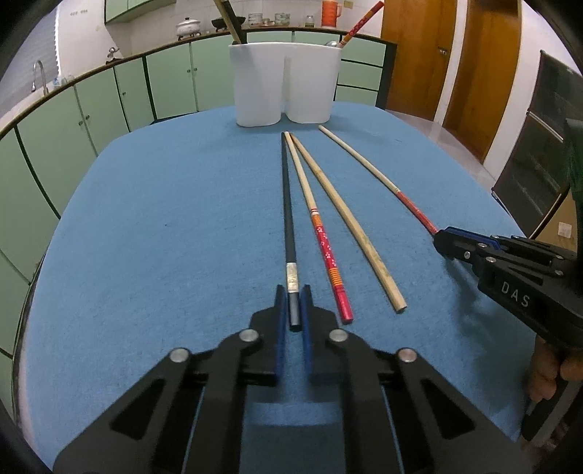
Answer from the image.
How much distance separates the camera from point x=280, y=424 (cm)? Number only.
8.0
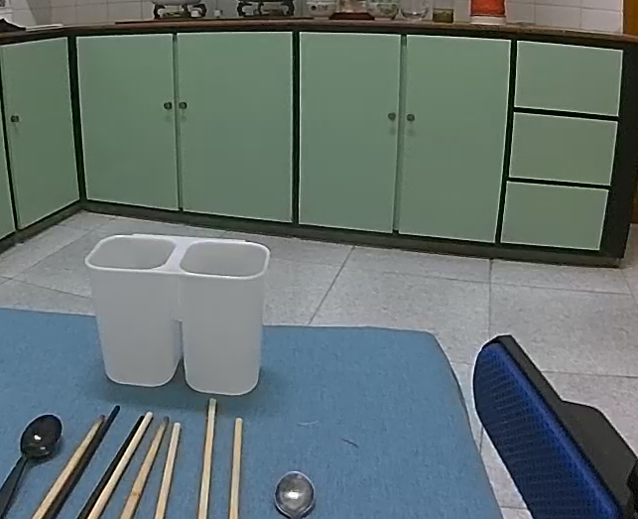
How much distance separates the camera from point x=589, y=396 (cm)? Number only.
131.9
